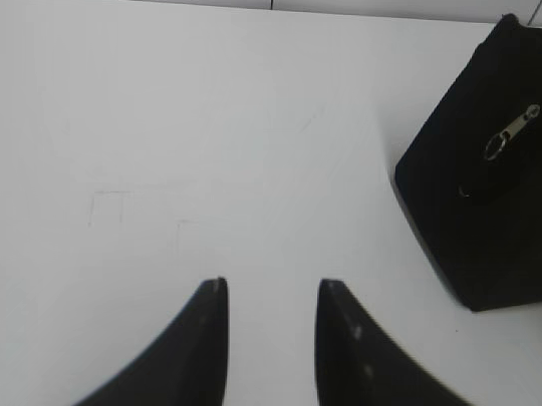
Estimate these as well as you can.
The direct distance between pixel (x=259, y=15) and the silver zipper at (x=510, y=132) works out to 40.6cm.
Looking at pixel (x=297, y=82) and the silver zipper at (x=510, y=132), the one further back is pixel (x=297, y=82).
The scene depth at pixel (x=389, y=76) is 56.0cm.
